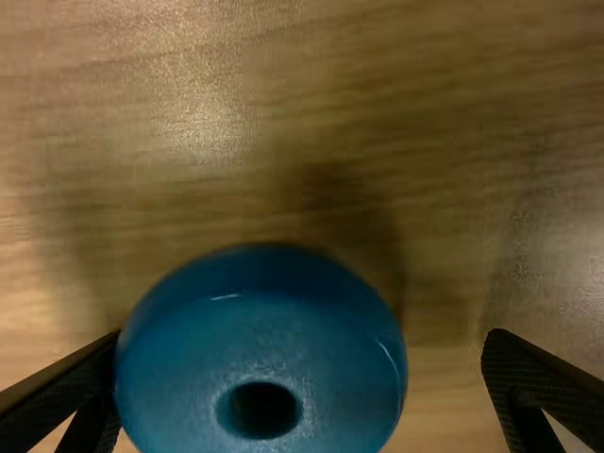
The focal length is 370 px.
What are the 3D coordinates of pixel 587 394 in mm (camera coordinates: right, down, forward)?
(46, 28, 60)

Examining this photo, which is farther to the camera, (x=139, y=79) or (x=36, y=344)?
(x=36, y=344)

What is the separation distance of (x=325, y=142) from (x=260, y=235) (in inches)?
0.98

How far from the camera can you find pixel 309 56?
0.220 ft

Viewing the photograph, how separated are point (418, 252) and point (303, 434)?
48mm

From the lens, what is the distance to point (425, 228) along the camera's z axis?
8.4 cm

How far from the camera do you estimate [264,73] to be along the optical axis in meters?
0.07

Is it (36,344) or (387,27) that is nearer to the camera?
(387,27)

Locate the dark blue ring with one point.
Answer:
[261,359]

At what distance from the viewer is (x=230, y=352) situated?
0.07 m

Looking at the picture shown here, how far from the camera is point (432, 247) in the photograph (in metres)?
0.09

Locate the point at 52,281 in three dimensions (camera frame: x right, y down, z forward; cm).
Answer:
(-5.8, 1.3, 8.4)

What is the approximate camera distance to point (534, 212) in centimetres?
8.3

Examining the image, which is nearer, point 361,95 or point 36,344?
point 361,95

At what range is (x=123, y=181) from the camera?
7.5 centimetres

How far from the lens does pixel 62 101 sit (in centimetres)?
6.8

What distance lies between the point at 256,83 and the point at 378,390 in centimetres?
6.6
